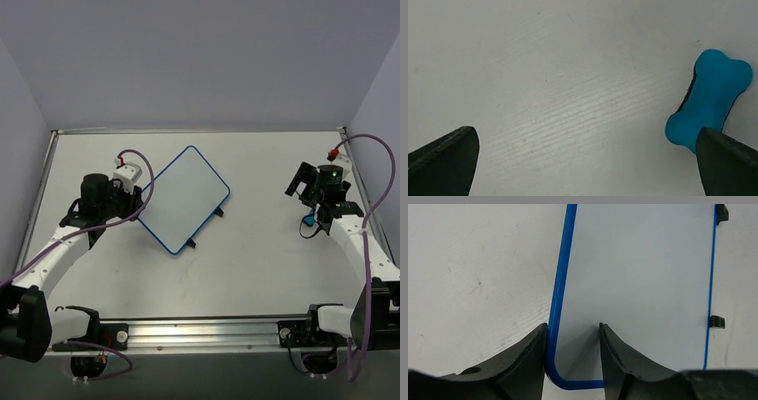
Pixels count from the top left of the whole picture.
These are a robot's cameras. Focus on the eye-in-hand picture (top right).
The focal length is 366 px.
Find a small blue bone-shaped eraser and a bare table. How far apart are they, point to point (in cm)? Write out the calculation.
Small blue bone-shaped eraser: at (709, 99), depth ~ 24.6 cm
Bare table: at (587, 140), depth ~ 28.9 cm
Offset in the image plane ~ 9.0 cm
Depth offset = 28.9 - 24.6 = 4.3 cm
Straight-line distance = sqrt(offset in the image plane**2 + depth offset**2) = sqrt(9.0**2 + 4.3**2) = 10.0 cm
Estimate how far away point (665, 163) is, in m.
0.273
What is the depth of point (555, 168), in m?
0.294
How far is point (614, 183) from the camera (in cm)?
28.1
